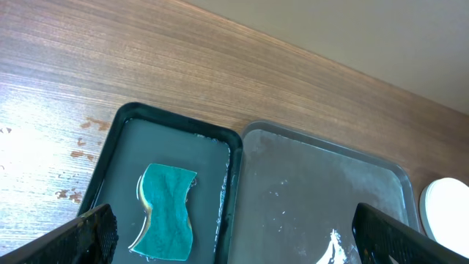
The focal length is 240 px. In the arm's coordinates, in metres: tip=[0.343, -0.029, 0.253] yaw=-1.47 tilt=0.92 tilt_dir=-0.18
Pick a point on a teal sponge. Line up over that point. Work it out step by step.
Teal sponge: at (168, 213)
Going straight down, the gripper lands at: (168, 229)
Gap right in the image ≈ -0.003 m
Gap up in the image ≈ 0.018 m
Image right, in the arm's axes = (cos(yaw), sin(yaw)) = (cos(-1.47), sin(-1.47)) = (0.101, -0.995)
Image up, in the arm's axes = (-sin(yaw), cos(yaw)) = (0.995, 0.101)
Move = gap right × image right + gap up × image up = -0.003 × (0.101, -0.995) + 0.018 × (0.995, 0.101) = (0.018, 0.005) m
Goal = tip + move = (0.343, -0.029) + (0.018, 0.005) = (0.361, -0.024) m
Distance to move = √(0.018² + 0.005²) = 0.019 m
Lined up before moving (within 0.02 m)? 0.019 < 0.02, so yes
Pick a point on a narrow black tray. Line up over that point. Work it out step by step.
Narrow black tray: at (124, 121)
Going straight down, the gripper lands at: (168, 229)
Gap right in the image ≈ -0.078 m
Gap up in the image ≈ 0.146 m
Image right, in the arm's axes = (cos(yaw), sin(yaw)) = (cos(-1.47), sin(-1.47)) = (0.101, -0.995)
Image up, in the arm's axes = (-sin(yaw), cos(yaw)) = (0.995, 0.101)
Move = gap right × image right + gap up × image up = -0.078 × (0.101, -0.995) + 0.146 × (0.995, 0.101) = (0.137, 0.092) m
Goal = tip + move = (0.343, -0.029) + (0.137, 0.092) = (0.480, 0.063) m
Distance to move = √(0.137² + 0.092²) = 0.165 m
Lined up before moving (within 0.02 m)? 0.165 ≥ 0.02, so no
